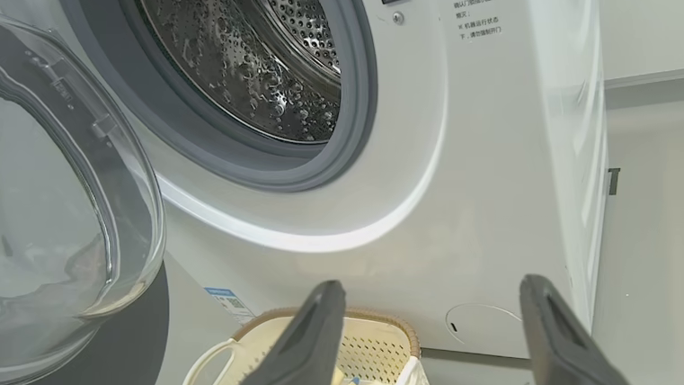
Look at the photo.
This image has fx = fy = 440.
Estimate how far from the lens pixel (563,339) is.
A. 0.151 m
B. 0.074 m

B

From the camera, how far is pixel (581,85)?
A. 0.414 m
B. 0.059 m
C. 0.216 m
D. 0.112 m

A

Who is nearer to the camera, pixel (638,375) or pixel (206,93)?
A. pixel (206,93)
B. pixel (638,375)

B

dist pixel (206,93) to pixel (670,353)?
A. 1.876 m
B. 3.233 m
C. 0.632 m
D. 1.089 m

C

